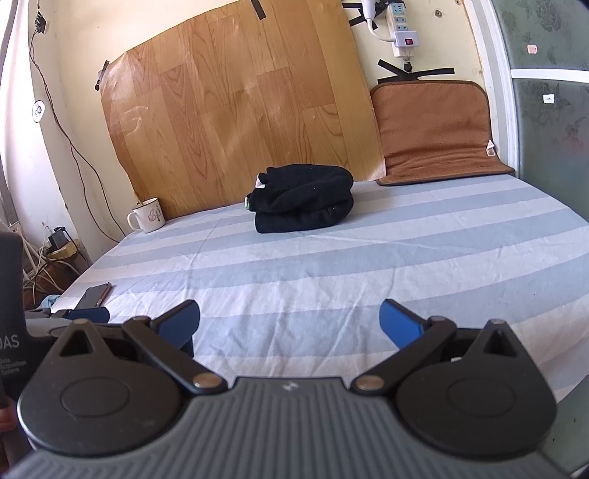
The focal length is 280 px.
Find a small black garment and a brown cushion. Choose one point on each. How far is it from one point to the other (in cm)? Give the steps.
Small black garment: pixel (299, 196), depth ≈ 44.0 cm
Brown cushion: pixel (434, 127), depth ≈ 58.2 cm
Gap across the image ≈ 40.9 cm
Depth gap = 58.2 - 44.0 = 14.2 cm
Straight-line distance = √(gap across the image² + depth gap²) = √(40.9² + 14.2²) = 43.3 cm
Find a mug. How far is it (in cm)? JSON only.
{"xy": [150, 218], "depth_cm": 72.2}
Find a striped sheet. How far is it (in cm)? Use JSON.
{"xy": [469, 250], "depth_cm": 29.5}
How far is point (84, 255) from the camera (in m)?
0.722
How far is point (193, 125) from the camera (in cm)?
65.2
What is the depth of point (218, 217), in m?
0.672
